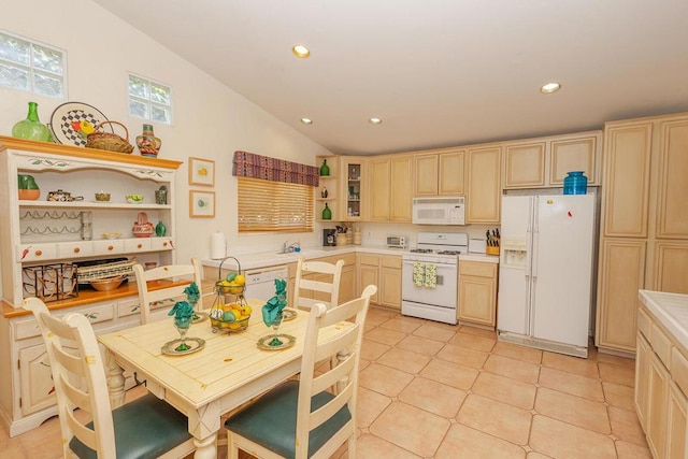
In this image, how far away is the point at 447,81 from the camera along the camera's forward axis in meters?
2.98

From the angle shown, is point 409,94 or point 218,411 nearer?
point 218,411

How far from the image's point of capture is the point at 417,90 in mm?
3215

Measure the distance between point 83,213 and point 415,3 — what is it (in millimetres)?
2986

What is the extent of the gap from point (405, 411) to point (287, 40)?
119 inches

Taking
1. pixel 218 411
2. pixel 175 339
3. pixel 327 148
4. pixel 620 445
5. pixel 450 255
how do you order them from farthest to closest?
pixel 327 148 > pixel 450 255 > pixel 620 445 > pixel 175 339 > pixel 218 411

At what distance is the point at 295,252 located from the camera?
14.3ft

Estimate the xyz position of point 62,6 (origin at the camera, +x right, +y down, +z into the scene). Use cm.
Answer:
(-215, -170, 250)

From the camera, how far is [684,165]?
2.87 meters

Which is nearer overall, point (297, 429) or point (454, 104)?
point (297, 429)

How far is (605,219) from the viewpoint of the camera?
10.4ft

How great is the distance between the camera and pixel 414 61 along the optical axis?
109 inches

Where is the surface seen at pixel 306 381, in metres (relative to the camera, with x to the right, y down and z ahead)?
(-0.14, 0.56, 1.20)

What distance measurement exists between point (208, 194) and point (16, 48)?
68.4 inches

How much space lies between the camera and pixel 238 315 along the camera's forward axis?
5.46ft

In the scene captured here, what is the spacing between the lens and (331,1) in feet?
7.43

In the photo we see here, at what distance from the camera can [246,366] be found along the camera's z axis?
134cm

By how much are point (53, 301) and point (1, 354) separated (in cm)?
44

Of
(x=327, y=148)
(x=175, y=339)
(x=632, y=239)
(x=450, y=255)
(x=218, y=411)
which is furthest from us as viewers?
(x=327, y=148)

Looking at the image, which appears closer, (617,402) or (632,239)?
(617,402)

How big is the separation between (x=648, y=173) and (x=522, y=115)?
1220 mm

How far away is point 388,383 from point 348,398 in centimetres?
134

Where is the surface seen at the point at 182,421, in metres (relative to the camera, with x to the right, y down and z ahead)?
(-0.71, 0.85, 1.44)
